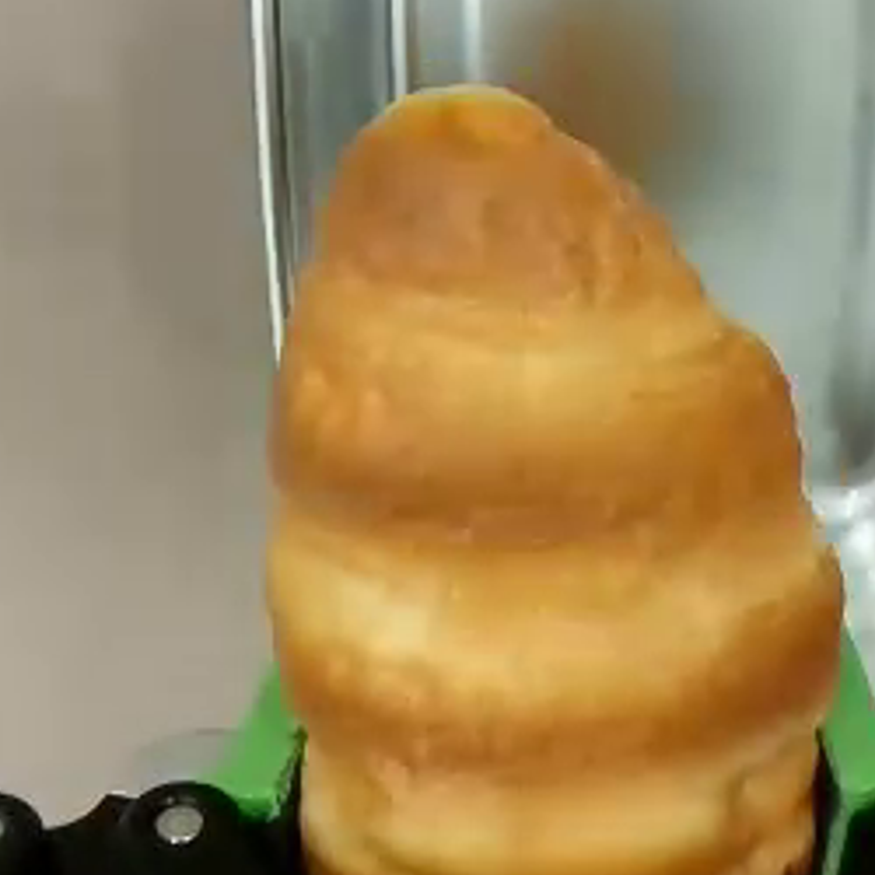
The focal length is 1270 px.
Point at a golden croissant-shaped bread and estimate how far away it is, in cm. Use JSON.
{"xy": [554, 579], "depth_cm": 9.6}
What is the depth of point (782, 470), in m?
0.107
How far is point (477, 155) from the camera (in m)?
0.101
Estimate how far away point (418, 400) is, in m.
0.097
